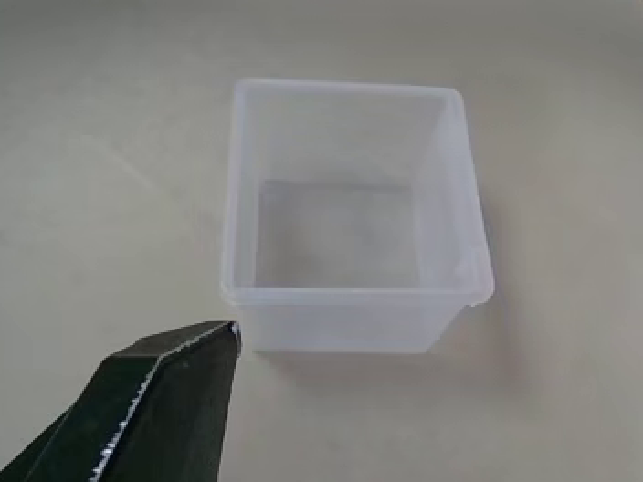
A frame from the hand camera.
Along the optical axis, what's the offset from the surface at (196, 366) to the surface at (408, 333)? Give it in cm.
approximately 14.1 cm
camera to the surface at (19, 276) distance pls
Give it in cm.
approximately 24.9 cm
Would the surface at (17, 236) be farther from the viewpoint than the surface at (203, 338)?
yes
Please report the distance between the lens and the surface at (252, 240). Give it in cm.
approximately 25.7 cm
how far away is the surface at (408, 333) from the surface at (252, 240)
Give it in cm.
approximately 6.6 cm
